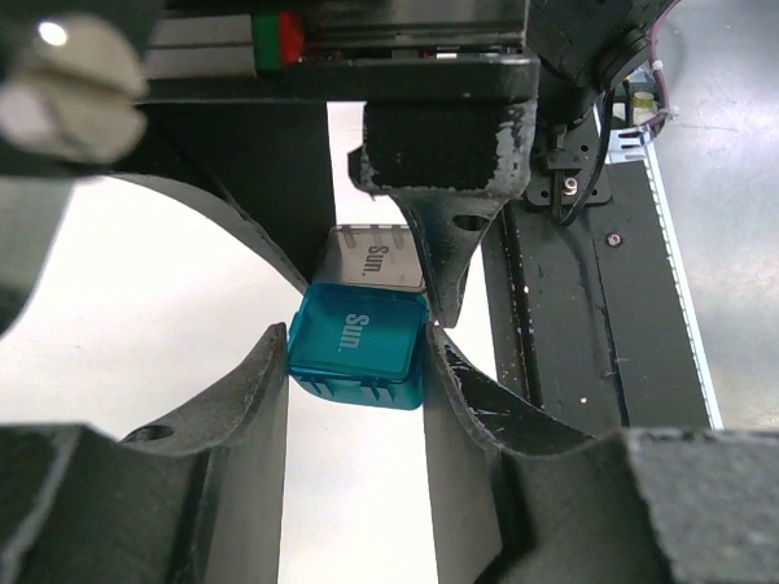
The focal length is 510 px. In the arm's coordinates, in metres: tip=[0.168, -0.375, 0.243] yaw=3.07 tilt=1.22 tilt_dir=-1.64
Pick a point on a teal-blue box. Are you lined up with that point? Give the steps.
Teal-blue box: pixel (354, 334)
Where the gripper would land if lowered straight down: (362, 336)
Error right in the image ~ -0.002 m
Error up in the image ~ 0.001 m
Image right, in the arm's axes = (cos(yaw), sin(yaw)) = (cos(3.07), sin(3.07)) = (-0.997, 0.072)
Image up, in the arm's axes = (-sin(yaw), cos(yaw)) = (-0.072, -0.997)
Move = error right * image right + error up * image up = -0.002 * (-0.997, 0.072) + 0.001 * (-0.072, -0.997) = (0.002, -0.001) m
Goal = tip + move = (0.168, -0.375) + (0.002, -0.001) = (0.170, -0.376) m
Length of the move = sqrt(0.002**2 + (-0.001)**2) = 0.002 m
Lined up (within 0.02 m)? 0.002 < 0.02, so yes
